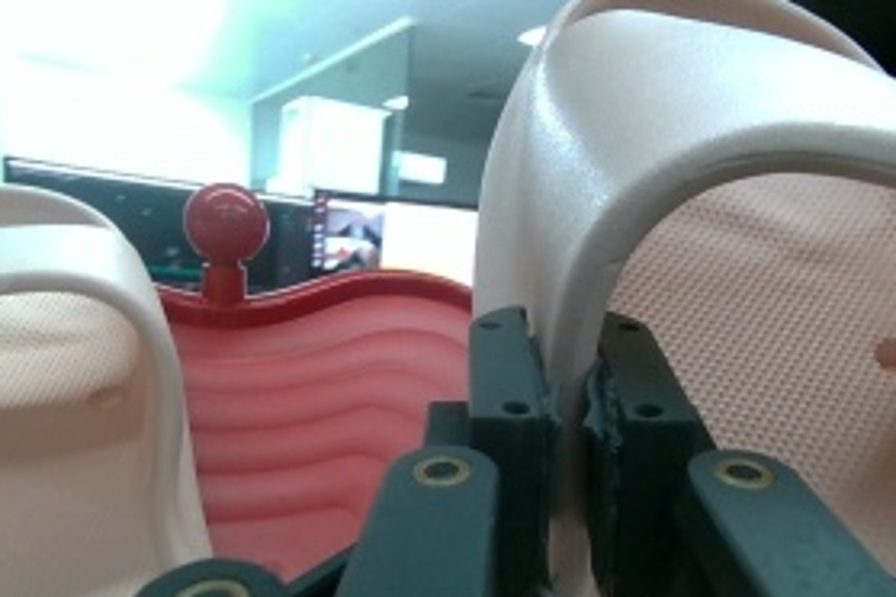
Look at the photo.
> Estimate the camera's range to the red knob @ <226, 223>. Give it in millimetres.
Depth: 272 millimetres.
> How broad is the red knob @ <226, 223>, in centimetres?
About 2.7 centimetres, judging by the image.
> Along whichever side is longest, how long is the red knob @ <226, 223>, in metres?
Somewhere around 0.048 metres.
